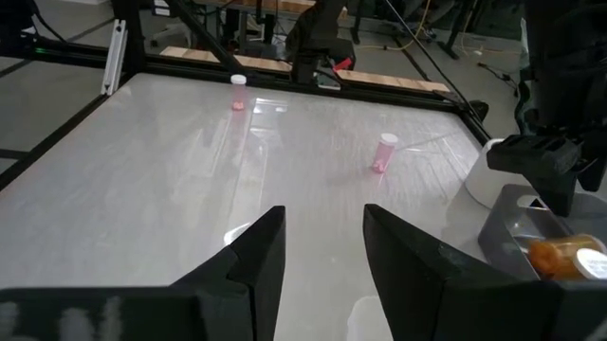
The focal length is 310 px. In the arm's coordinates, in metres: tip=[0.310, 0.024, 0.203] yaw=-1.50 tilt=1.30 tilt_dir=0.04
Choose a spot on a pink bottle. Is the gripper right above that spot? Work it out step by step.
Pink bottle: pixel (389, 140)
Spot straight below the gripper: below the picture
Gap right in the picture ≈ 0.138 m
Gap up in the picture ≈ 0.320 m
Picture right, in the arm's axes = (cos(yaw), sin(yaw)) = (cos(-1.50), sin(-1.50)) = (0.071, -0.997)
Picture up, in the arm's axes = (-sin(yaw), cos(yaw)) = (0.997, 0.071)
Move = gap right * picture right + gap up * picture up = 0.138 * (0.071, -0.997) + 0.320 * (0.997, 0.071) = (0.329, -0.115) m
New position = tip + move = (0.310, 0.024) + (0.329, -0.115) = (0.639, -0.091) m
Length of the move = sqrt(0.329^2 + (-0.115)^2) = 0.349 m
Lined up (within 0.02 m)? 0.349 >= 0.02, so no
